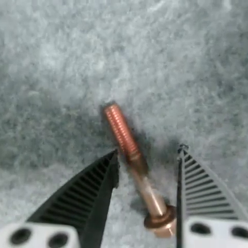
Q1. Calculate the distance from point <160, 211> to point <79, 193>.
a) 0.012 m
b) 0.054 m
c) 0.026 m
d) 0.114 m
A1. b

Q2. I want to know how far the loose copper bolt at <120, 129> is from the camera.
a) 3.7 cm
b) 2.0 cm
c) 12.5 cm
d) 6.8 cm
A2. c

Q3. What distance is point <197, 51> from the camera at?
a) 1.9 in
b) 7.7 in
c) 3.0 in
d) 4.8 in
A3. d

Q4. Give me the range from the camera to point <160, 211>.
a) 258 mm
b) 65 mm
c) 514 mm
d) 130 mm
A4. d

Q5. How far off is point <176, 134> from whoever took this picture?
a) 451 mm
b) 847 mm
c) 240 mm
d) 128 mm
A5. d

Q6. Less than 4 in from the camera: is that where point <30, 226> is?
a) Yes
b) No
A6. a

